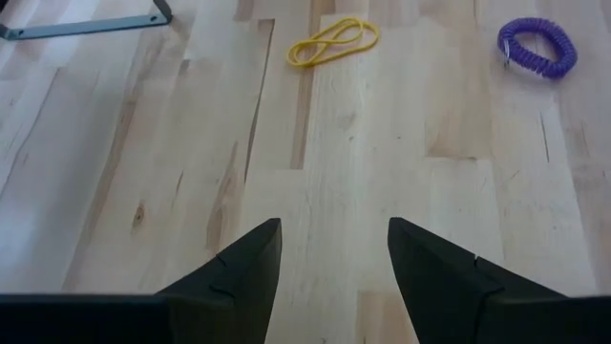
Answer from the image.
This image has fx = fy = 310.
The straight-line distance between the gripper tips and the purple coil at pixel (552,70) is 8.3in.
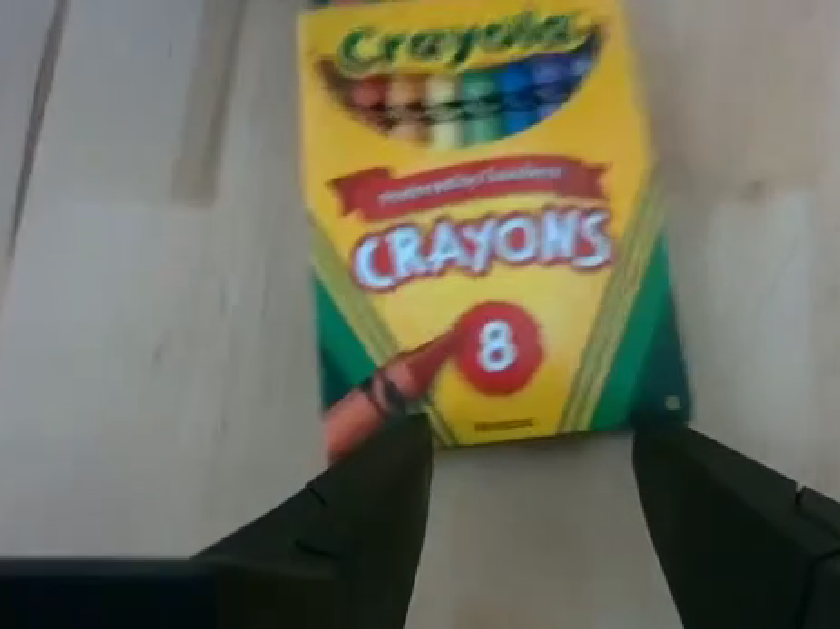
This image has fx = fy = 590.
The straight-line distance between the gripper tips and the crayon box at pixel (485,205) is 1.8in.
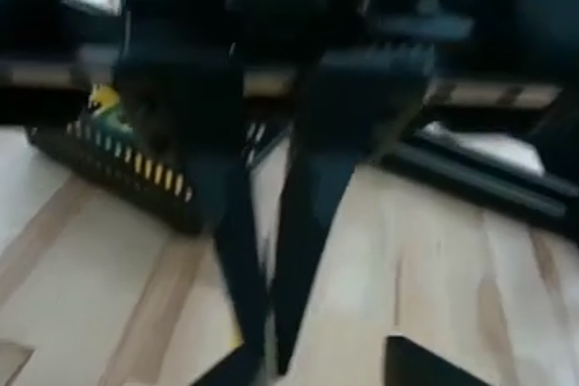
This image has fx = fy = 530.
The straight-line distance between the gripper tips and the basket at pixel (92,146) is 9.9in.
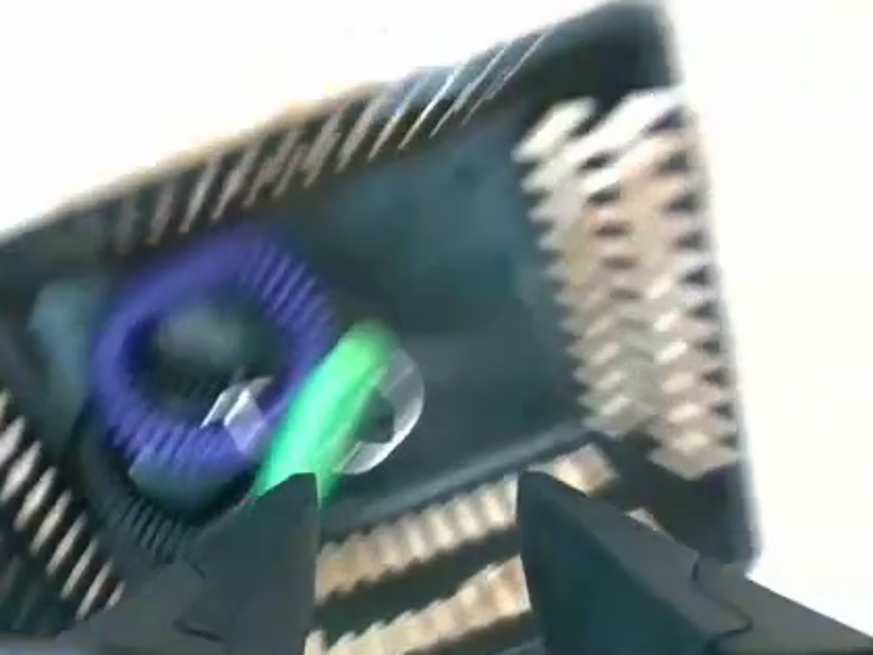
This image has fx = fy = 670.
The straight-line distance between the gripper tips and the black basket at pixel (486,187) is 3.1in.
